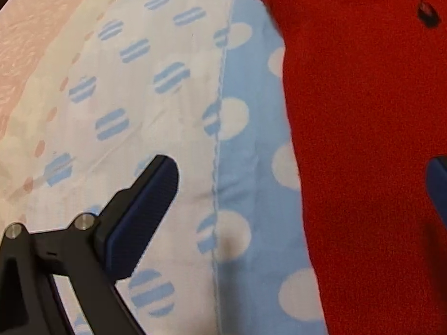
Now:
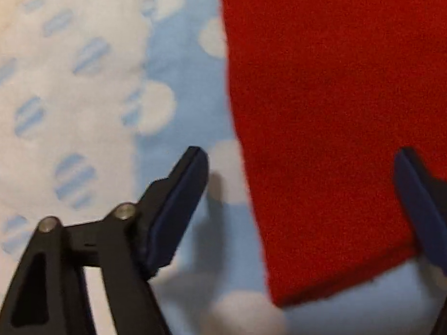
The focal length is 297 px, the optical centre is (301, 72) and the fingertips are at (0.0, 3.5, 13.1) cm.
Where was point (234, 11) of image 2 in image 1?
[304, 138]
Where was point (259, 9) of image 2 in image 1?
[329, 136]
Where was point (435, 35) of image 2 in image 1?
out of view
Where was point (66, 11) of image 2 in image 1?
[118, 111]
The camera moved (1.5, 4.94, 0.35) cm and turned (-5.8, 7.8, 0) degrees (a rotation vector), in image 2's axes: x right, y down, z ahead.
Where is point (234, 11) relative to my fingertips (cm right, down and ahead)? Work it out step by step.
Match in image 1: (304, 138)
Lens distortion: small
With the camera's turn undone = (304, 138) rotated by (5.8, -7.8, 0) degrees = (264, 107)
Disparity in y = 107 - 11 = 96 px
Pixels from centre = 107 - 72 = 35 px
Depth = (focal length * move down - pixels from centre * move ahead) / disparity = (297 * 4.94 - 35 * 0.35) / 96 = (1467.18 - 12.25) / 96 = 1454.93 / 96 = 15.2 cm
Right of the camera ~ -3.6 cm
Down from the camera ~ -3.2 cm
From the fingertips = (right, down, depth) - fingertips = (-3.6, -3.2, 15.2) - (0.0, 3.5, 13.1) = (-3.6, -6.7, 2.1) cm
Between the fingers? no
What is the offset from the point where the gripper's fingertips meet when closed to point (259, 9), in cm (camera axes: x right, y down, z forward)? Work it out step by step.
Match in image 1: (329, 136)
Lens distortion: small
With the camera's turn undone = (329, 136) rotated by (5.8, -7.8, 0) degrees = (288, 105)
Disparity in y = 105 - 9 = 96 px
Pixels from centre = 105 - 72 = 33 px
Depth = (focal length * move down - pixels from centre * move ahead) / disparity = (297 * 4.94 - 33 * 0.35) / 96 = (1467.18 - 11.55) / 96 = 1455.63 / 96 = 15.2 cm
Right of the camera = (x - centre x) * depth / focal length = (259 - 301) * 15.2 / 297 = -2.1 cm
Down from the camera = (y - centre y) * depth / focal length = (9 - 72) * 15.2 / 297 = -3.2 cm
From the fingertips = (right, down, depth) - fingertips = (-2.1, -3.2, 15.2) - (0.0, 3.5, 13.1) = (-2.1, -6.7, 2.1) cm
Between the fingers? no
